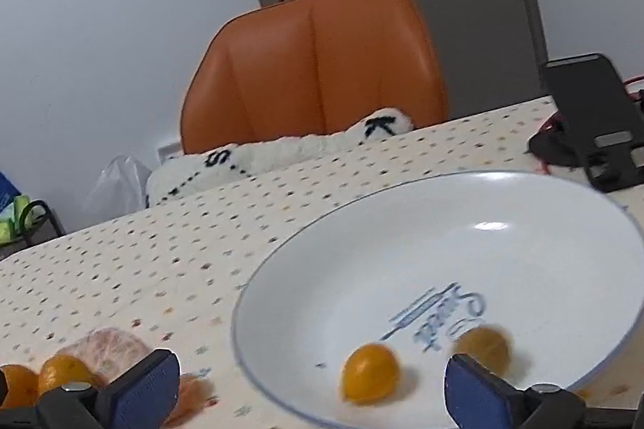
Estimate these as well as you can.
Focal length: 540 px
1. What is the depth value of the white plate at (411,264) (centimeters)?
Approximately 32.3cm
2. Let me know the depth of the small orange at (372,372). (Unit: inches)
Approximately 9.2in
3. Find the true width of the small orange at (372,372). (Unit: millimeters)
Approximately 26mm
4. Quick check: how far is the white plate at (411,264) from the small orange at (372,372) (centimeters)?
Approximately 10.4cm
